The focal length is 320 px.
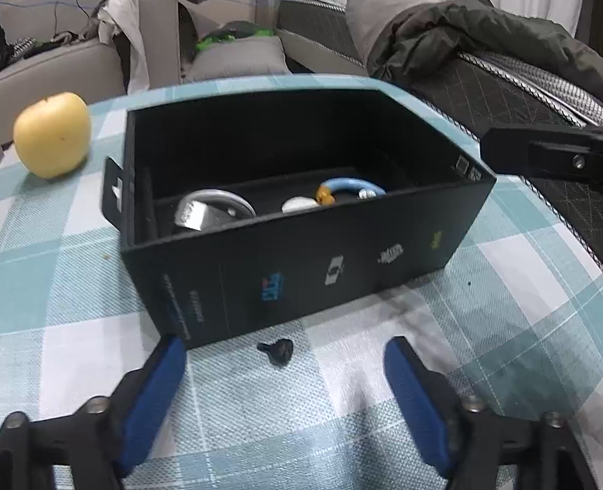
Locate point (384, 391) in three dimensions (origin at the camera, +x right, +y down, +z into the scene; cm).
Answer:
(4.0, 6.8, 13.3)

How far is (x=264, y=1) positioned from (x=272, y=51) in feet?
1.581

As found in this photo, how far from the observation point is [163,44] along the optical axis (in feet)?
3.096

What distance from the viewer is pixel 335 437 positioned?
11.7 centimetres

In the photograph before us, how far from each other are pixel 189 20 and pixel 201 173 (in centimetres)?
174.5

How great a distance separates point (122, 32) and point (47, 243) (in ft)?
3.545

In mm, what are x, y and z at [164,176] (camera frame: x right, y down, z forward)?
(-89, -46, 188)

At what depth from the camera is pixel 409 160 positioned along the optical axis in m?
0.199

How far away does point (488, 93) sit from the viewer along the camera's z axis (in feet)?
1.817

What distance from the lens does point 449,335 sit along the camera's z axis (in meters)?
0.159

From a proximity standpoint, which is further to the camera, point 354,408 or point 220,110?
point 220,110

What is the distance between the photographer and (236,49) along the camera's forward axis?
3.974ft

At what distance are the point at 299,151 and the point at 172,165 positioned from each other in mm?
91

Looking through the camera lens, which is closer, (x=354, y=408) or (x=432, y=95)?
(x=354, y=408)

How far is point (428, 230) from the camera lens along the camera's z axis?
0.146m

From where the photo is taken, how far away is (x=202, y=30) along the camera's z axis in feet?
4.773

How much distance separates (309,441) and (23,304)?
17.9 centimetres

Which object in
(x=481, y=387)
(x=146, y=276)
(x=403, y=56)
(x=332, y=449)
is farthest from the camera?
(x=403, y=56)

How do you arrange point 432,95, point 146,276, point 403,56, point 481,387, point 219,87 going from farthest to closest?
point 432,95
point 403,56
point 219,87
point 481,387
point 146,276

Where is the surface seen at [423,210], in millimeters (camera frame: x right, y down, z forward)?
(54, -15, 131)

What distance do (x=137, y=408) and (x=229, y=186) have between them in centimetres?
17.3

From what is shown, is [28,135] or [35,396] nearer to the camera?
[35,396]

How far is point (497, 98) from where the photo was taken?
1.760 feet
